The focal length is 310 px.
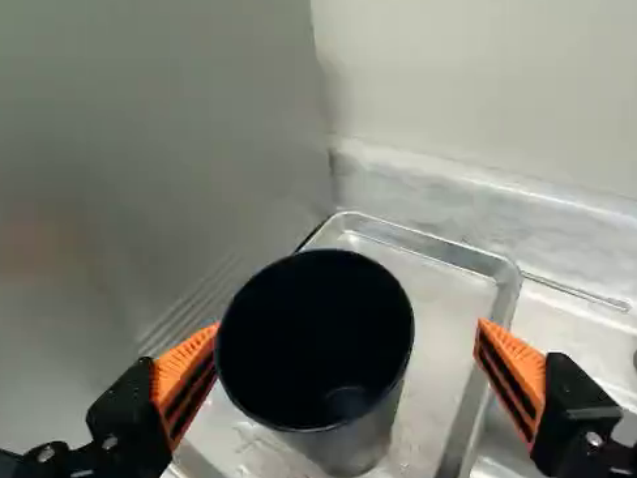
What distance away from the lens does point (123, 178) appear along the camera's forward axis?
0.633ft

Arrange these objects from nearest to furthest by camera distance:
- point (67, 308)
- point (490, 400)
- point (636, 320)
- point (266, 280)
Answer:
point (266, 280) < point (67, 308) < point (490, 400) < point (636, 320)

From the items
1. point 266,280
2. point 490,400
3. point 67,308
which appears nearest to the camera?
point 266,280

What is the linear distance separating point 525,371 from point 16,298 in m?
0.242

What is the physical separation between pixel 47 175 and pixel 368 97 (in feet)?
1.015

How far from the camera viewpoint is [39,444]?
0.638ft

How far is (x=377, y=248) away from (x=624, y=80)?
27.9cm

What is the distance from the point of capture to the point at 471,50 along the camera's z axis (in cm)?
28.2

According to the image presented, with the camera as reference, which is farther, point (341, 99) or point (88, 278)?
point (341, 99)

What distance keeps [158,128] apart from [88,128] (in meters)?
0.037

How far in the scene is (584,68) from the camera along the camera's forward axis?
9.51 inches

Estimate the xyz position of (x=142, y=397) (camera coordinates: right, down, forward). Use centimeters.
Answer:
(-6.3, 5.8, 11.6)

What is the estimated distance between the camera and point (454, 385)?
0.261m

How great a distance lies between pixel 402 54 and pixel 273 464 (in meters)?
0.394

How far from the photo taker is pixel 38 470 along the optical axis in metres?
0.098

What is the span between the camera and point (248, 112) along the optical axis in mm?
254

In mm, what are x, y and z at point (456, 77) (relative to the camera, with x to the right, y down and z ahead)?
(135, -157, 303)

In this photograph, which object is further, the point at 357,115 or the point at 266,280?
the point at 357,115

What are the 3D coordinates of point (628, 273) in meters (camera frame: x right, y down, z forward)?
(0.314, 0.035, 0.283)

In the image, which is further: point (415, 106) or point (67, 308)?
point (415, 106)

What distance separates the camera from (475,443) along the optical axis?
0.685ft

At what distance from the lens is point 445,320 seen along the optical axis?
31.2 centimetres

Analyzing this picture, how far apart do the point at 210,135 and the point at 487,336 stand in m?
0.219
